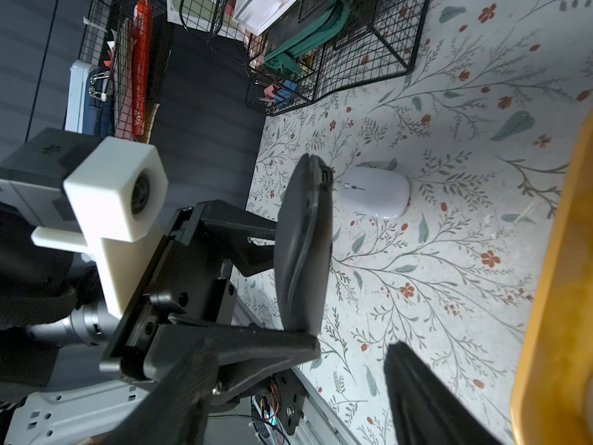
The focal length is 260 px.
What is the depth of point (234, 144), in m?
0.69
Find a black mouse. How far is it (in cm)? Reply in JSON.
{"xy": [302, 242], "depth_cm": 11.4}
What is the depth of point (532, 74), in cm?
23.4
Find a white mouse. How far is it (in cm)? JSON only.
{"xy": [375, 192], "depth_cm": 32.4}
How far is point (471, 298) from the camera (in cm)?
24.3
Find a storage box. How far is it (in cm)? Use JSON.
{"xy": [573, 259], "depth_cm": 16.3}
